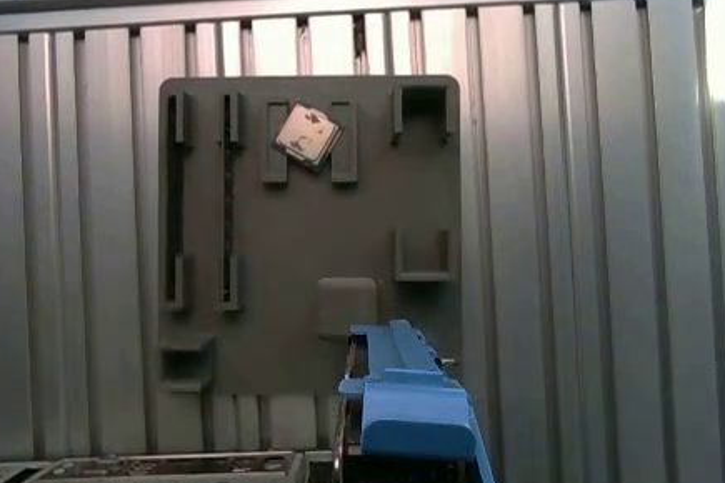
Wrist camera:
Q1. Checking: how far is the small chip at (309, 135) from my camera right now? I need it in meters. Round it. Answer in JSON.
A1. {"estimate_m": 0.44}

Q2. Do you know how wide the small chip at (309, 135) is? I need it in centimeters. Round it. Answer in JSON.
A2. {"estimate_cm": 3}

